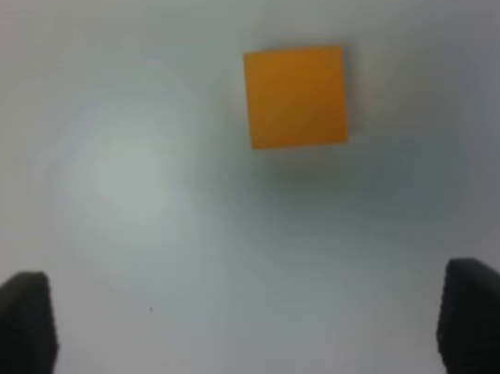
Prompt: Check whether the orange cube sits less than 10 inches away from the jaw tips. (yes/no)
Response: Yes

